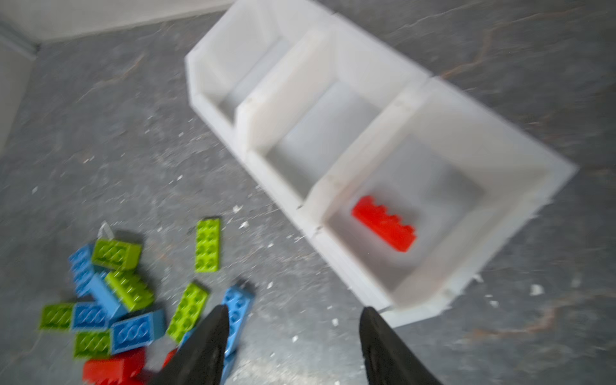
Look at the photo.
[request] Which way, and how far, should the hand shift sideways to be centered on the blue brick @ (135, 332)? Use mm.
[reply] 201 millimetres left or so.
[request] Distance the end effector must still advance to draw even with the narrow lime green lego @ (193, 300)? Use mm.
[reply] Still 127 millimetres.
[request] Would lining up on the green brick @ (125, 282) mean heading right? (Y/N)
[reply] N
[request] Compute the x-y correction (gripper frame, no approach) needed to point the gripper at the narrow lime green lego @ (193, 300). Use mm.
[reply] The in-plane displacement from the gripper axis to the narrow lime green lego @ (193, 300) amounts to 128 millimetres left and 150 millimetres down.
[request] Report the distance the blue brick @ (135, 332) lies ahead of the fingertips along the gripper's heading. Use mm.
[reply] Around 110 millimetres to go.
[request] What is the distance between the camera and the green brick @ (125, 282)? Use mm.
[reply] Approximately 289 millimetres.
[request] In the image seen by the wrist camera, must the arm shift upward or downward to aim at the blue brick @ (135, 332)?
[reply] Go down to aim at the blue brick @ (135, 332).
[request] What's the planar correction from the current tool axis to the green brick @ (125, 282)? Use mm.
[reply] To center the green brick @ (125, 282) on the tool axis, the gripper moves 227 millimetres left and 144 millimetres down.
